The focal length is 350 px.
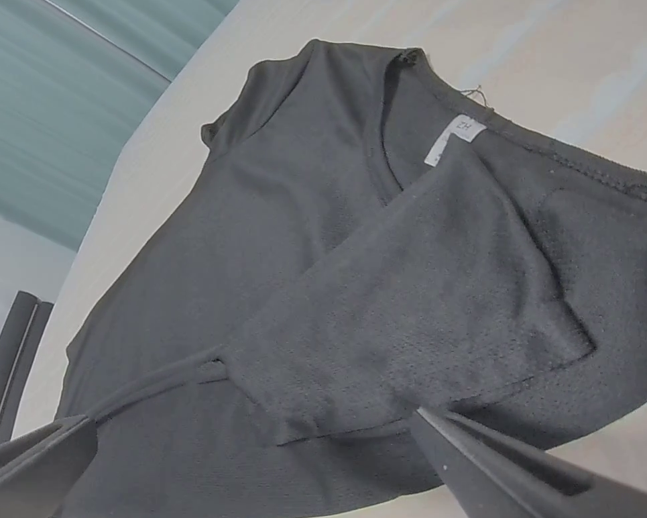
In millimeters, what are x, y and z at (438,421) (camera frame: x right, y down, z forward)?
(31, 41, 85)

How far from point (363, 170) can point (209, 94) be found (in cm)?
52.4

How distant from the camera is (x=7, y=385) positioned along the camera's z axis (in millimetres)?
1409

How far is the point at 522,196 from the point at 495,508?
111 mm

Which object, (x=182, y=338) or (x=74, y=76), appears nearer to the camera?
(x=182, y=338)

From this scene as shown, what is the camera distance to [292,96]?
0.309 metres

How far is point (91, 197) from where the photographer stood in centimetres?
193.9

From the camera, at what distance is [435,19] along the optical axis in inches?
8.83

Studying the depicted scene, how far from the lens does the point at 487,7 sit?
193 mm

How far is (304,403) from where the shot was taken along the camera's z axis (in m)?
0.151

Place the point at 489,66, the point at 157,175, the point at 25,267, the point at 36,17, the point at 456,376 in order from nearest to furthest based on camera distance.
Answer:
the point at 456,376, the point at 489,66, the point at 157,175, the point at 36,17, the point at 25,267

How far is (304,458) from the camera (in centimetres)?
14.4

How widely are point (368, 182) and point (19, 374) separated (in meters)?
2.323

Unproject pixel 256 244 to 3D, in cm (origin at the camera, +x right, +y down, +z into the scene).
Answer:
(-4.7, -1.0, 24.4)

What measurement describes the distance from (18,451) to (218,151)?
35.1 centimetres

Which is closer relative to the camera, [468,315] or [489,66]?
[468,315]

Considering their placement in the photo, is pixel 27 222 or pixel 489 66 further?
pixel 27 222

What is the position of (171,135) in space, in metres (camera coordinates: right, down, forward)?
(-0.319, -0.268, 0.673)

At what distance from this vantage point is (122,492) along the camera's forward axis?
213mm

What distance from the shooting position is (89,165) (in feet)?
5.750

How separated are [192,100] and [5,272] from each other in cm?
210.1

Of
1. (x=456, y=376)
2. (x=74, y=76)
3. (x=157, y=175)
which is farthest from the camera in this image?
(x=74, y=76)

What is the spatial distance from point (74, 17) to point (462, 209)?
1.876m
